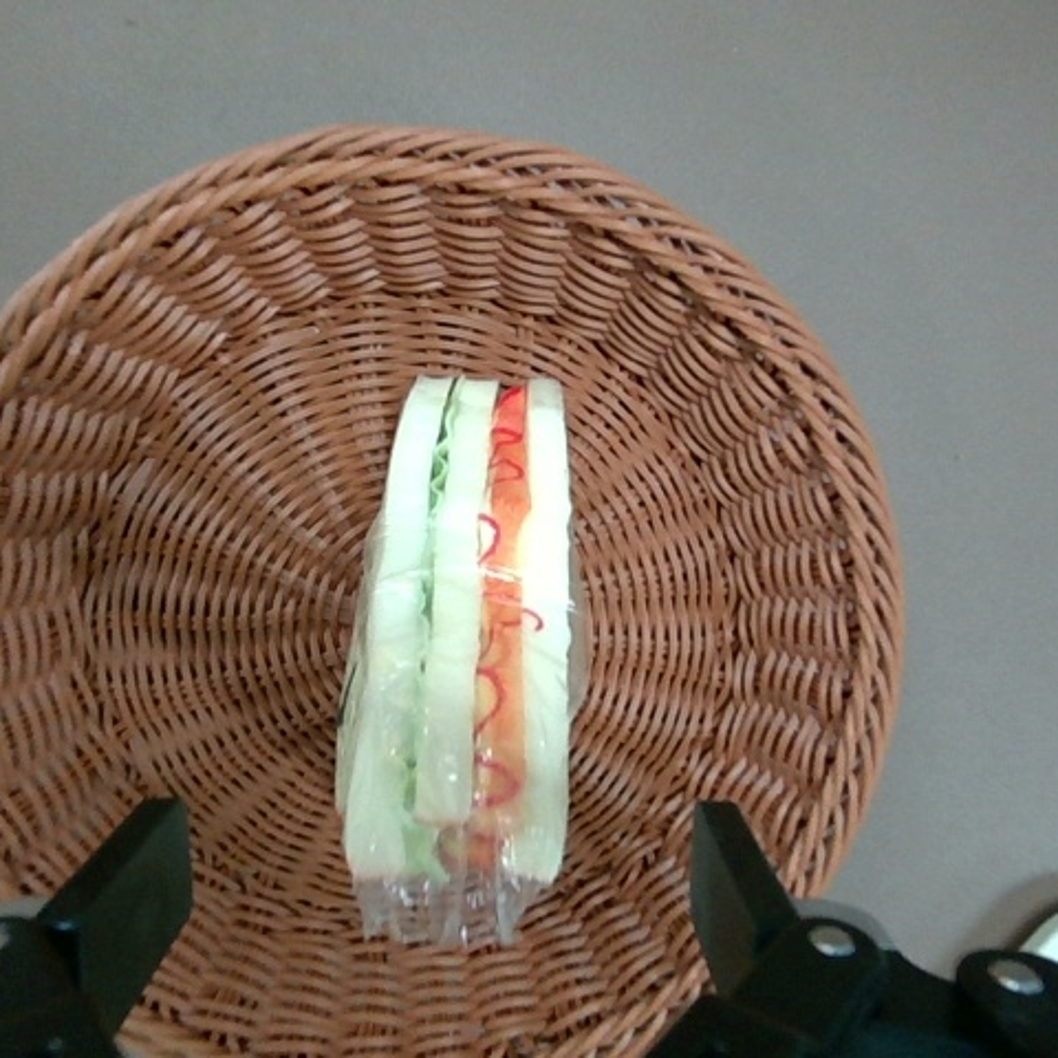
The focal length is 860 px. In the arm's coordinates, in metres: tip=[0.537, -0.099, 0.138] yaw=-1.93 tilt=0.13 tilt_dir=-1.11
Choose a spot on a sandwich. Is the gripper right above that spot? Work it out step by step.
Sandwich: at (468, 653)
Going straight down, the gripper lands at: (445, 782)
Error right in the picture: about 0.006 m
Error up in the picture: about 0.023 m
Picture right, in the arm's axes = (cos(yaw), sin(yaw)) = (cos(-1.93), sin(-1.93)) = (-0.352, -0.936)
Picture up, in the arm's axes = (-sin(yaw), cos(yaw)) = (0.936, -0.352)
Move = error right * picture right + error up * picture up = 0.006 * (-0.352, -0.936) + 0.023 * (0.936, -0.352) = (0.019, -0.014) m
Target = tip + move = (0.537, -0.099) + (0.019, -0.014) = (0.556, -0.113) m
Length of the move = sqrt(0.019^2 + (-0.014)^2) = 0.024 m
Lined up (within 0.02 m)? 0.024 >= 0.02, so no
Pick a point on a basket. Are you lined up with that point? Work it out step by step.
Basket: at (89, 552)
Going straight down, the gripper lands at: (445, 782)
Error right in the picture: about -0.115 m
Error up in the picture: about 0.041 m
Picture right, in the arm's axes = (cos(yaw), sin(yaw)) = (cos(-1.93), sin(-1.93)) = (-0.352, -0.936)
Picture up, in the arm's axes = (-sin(yaw), cos(yaw)) = (0.936, -0.352)
Move = error right * picture right + error up * picture up = -0.115 * (-0.352, -0.936) + 0.041 * (0.936, -0.352) = (0.079, 0.093) m
Target = tip + move = (0.537, -0.099) + (0.079, 0.093) = (0.616, -0.006) m
Length of the move = sqrt(0.079^2 + 0.093^2) = 0.122 m
Lined up (within 0.02 m)? 0.122 >= 0.02, so no
